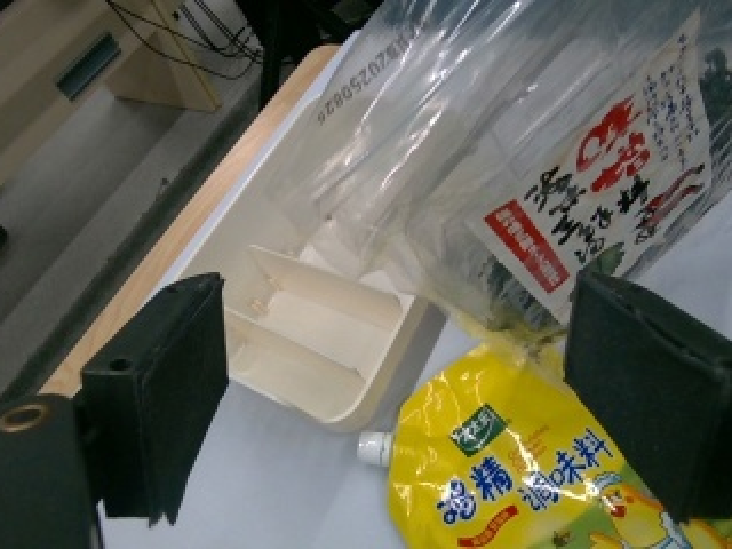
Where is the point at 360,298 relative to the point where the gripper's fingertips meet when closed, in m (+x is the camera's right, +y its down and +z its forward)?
(-0.009, 0.009, 0.227)

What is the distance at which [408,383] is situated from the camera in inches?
13.51

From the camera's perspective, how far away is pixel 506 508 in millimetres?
280

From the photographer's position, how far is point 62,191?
1.667m

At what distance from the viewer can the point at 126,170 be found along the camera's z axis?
1.634 metres

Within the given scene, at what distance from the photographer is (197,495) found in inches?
13.31

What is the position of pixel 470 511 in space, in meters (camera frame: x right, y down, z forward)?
(0.058, 0.134, 0.282)

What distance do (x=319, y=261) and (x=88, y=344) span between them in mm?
243

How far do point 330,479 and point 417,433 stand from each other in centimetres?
6.6

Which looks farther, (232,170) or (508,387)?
(232,170)

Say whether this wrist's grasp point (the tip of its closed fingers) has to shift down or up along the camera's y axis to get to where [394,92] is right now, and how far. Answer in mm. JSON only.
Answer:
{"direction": "up", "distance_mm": 61}

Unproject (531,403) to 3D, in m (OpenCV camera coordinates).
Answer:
(0.100, 0.078, 0.305)

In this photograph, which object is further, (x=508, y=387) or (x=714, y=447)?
(x=508, y=387)

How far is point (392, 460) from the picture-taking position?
30.3 centimetres

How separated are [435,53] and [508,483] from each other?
0.242 meters

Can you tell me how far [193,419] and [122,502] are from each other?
16 mm

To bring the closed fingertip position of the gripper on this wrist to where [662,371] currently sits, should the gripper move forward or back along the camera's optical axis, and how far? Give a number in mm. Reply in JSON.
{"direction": "back", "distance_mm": 40}

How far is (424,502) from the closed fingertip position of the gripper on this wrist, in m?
0.216

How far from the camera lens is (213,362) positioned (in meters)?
0.089

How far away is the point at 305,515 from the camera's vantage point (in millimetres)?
314

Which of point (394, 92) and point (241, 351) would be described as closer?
point (394, 92)

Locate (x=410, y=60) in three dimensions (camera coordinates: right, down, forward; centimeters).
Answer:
(1.3, -6.2, 14.5)

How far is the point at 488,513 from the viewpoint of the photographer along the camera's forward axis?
0.280 meters

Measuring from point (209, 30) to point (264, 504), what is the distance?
1882mm

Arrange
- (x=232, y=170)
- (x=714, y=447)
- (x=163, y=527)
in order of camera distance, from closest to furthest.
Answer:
(x=714, y=447) < (x=163, y=527) < (x=232, y=170)

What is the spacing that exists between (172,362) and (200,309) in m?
0.013

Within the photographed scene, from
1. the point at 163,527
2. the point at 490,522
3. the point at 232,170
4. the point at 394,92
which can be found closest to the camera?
the point at 394,92
